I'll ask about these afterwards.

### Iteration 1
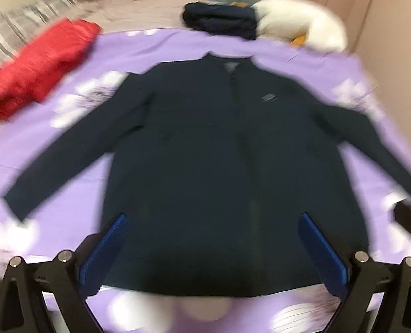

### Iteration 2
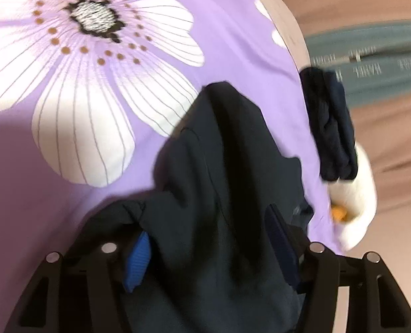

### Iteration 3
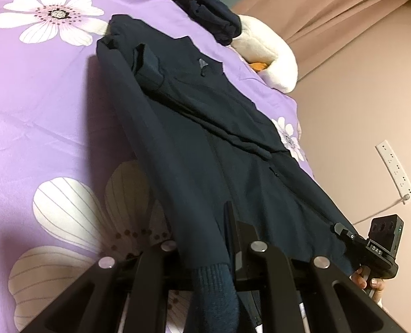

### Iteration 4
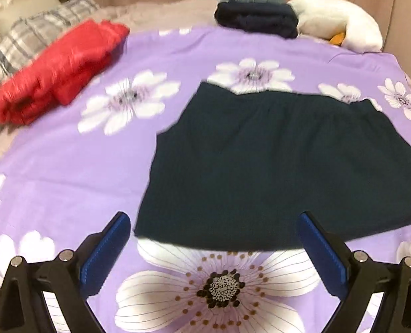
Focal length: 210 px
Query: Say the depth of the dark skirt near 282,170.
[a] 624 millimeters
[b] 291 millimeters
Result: b
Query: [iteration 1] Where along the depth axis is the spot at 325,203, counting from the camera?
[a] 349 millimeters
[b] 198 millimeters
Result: a
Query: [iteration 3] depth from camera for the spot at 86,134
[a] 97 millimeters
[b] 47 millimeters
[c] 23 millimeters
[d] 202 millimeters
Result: d
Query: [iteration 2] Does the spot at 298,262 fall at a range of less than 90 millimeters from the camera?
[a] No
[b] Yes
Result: b
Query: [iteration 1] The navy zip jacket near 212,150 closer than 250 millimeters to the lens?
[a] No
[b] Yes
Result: a
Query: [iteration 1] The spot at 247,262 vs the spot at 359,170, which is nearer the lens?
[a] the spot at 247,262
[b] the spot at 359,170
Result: a
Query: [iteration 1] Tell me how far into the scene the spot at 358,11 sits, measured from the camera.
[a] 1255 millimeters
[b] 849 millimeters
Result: b
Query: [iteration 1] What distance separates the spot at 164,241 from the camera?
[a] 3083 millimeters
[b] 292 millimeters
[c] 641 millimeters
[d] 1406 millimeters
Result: b
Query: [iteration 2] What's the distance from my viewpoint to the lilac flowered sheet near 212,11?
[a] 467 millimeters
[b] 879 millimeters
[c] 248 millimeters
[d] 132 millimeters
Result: c
